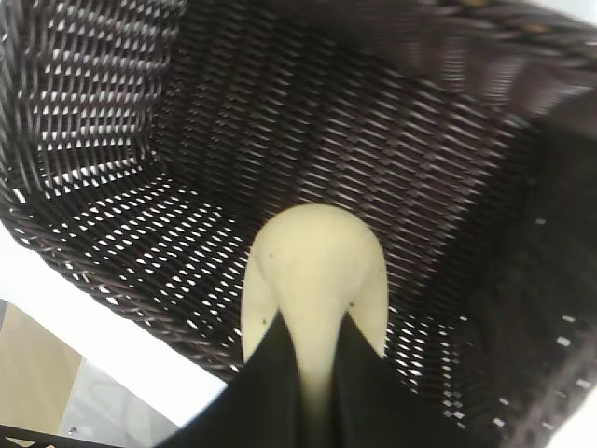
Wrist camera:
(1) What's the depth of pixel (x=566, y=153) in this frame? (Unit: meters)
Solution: The depth is 0.243 m.
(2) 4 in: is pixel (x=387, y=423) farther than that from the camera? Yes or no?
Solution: No.
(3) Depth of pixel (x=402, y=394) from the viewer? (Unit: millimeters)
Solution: That's 77 mm.
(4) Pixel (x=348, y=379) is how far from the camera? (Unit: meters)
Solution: Pixel (x=348, y=379) sits about 0.082 m away.
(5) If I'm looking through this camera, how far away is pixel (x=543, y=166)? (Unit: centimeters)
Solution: Looks like 24.9 cm.
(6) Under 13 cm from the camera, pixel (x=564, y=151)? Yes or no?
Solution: No.
